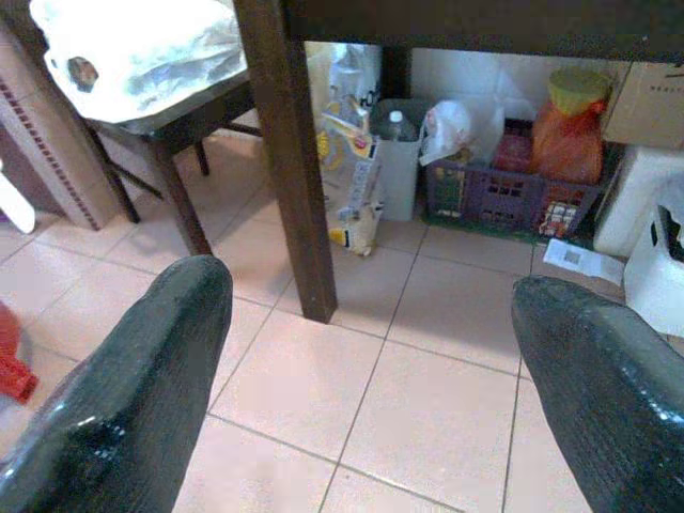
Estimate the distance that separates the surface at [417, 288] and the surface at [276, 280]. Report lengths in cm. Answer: 34.5 cm
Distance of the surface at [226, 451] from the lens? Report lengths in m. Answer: 0.805 m
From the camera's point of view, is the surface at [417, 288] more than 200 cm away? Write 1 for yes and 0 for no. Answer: 0
